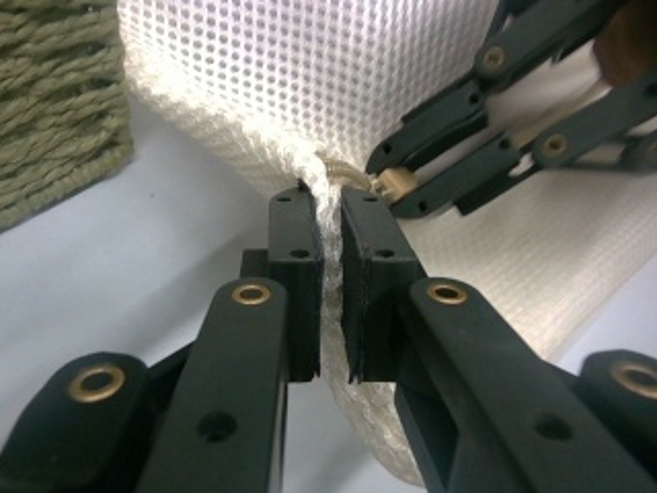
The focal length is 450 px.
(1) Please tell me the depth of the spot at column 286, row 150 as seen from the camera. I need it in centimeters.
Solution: Its depth is about 8.9 cm.
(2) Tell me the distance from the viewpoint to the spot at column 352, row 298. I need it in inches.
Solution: Somewhere near 2.9 in.
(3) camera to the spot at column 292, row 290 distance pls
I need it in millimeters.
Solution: Roughly 63 mm.
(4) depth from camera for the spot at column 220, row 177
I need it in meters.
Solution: 0.153 m from the camera.
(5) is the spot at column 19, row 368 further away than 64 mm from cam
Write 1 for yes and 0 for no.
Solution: 1
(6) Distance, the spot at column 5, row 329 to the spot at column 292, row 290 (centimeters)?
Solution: 9.1 cm or so.
